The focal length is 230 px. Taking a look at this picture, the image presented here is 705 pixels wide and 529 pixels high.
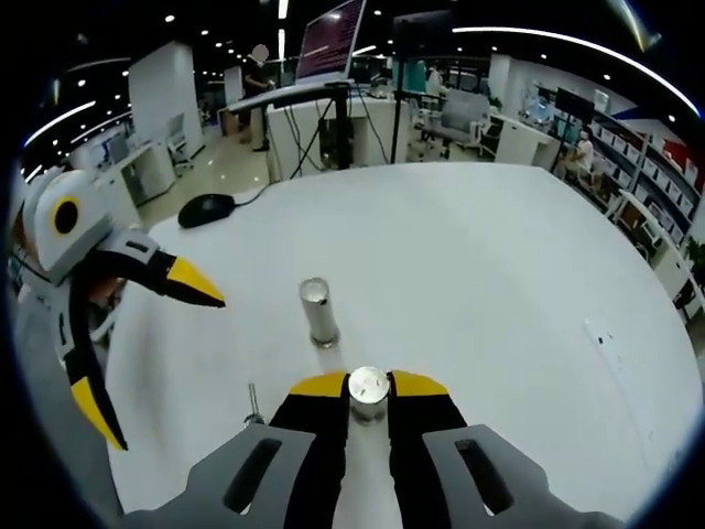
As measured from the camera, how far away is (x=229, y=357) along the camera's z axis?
0.556 ft

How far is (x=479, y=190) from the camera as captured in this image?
40.4cm

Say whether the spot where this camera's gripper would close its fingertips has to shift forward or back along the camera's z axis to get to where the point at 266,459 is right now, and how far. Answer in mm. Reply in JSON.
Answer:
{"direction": "back", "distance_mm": 79}

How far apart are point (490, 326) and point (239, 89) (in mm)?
5794

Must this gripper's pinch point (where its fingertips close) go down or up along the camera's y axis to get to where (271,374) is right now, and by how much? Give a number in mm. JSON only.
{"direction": "down", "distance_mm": 22}

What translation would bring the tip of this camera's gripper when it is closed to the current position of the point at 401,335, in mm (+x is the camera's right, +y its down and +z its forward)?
(29, -5, 68)

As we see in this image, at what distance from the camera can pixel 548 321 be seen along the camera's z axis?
19.8cm

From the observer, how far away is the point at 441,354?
0.594 ft

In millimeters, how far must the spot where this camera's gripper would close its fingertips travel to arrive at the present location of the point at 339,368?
54

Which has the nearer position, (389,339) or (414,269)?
(389,339)

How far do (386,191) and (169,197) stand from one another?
305.3cm

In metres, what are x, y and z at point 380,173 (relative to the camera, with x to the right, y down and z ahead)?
(0.034, -0.185, 0.423)

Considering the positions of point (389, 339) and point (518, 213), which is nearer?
point (389, 339)

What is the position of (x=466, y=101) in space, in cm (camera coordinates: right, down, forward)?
(117.7, -191.4, 195.8)

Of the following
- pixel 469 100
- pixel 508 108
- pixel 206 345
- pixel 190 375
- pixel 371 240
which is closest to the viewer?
pixel 190 375

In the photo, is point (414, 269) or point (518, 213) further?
point (518, 213)

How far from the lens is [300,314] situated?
206 millimetres

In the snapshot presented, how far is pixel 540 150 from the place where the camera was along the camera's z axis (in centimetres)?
235.8

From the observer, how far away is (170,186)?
2.29m

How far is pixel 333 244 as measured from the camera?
27.4 centimetres

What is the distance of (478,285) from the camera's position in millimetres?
234

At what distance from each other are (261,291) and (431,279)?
0.18 m

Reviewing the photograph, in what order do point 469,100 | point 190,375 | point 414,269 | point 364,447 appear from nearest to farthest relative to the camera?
point 364,447
point 190,375
point 414,269
point 469,100

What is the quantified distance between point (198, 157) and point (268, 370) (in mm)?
4636

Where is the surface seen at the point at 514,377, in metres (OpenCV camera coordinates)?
(0.135, 0.096, 0.160)

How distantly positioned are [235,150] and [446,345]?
4.14 metres

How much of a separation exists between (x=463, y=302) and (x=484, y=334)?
40 millimetres
